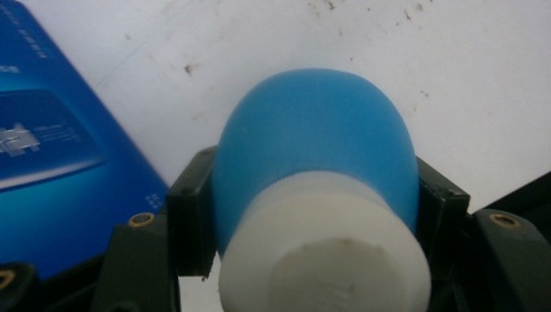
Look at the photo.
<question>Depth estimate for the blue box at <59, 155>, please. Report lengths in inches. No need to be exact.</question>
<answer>7 inches</answer>
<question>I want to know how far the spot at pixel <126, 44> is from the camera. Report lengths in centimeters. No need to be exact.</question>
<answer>24 centimeters</answer>
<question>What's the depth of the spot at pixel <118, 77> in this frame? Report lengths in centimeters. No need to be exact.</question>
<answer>25 centimeters</answer>
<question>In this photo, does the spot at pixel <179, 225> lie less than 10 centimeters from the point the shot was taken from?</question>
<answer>yep</answer>
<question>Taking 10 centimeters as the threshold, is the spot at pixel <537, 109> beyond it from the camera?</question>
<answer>yep</answer>
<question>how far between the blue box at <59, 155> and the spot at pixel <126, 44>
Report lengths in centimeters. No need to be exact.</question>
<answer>11 centimeters</answer>
